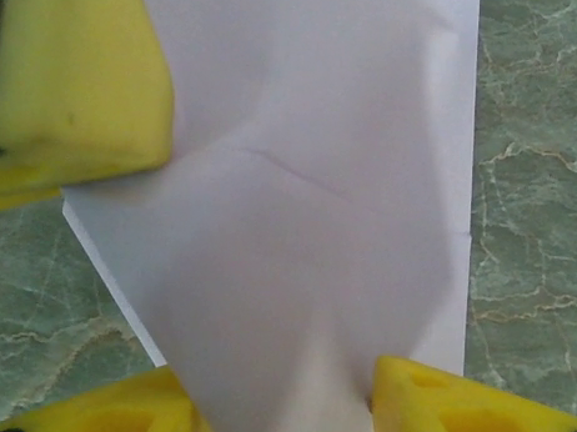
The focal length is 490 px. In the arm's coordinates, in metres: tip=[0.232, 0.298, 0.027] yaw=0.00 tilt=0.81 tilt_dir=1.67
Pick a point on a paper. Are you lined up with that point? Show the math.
Paper: pixel (296, 250)
Spot straight below the gripper: (299, 380)
Offset right in the image ≈ -0.001 m
Offset up in the image ≈ 0.027 m
Image right, in the arm's axes = (cos(yaw), sin(yaw)) = (cos(0.00), sin(0.00)) = (1.000, 0.000)
Image up, in the arm's axes = (-sin(yaw), cos(yaw)) = (0.000, 1.000)
Move = offset right × image right + offset up × image up = -0.001 × (1.000, 0.000) + 0.027 × (0.000, 1.000) = (-0.001, 0.027) m
Target = tip + move = (0.232, 0.298) + (-0.001, 0.027) = (0.231, 0.325) m
Distance to move = √((-0.001)² + 0.027²) = 0.027 m
Lined up (within 0.02 m)? 0.027 ≥ 0.02, so no
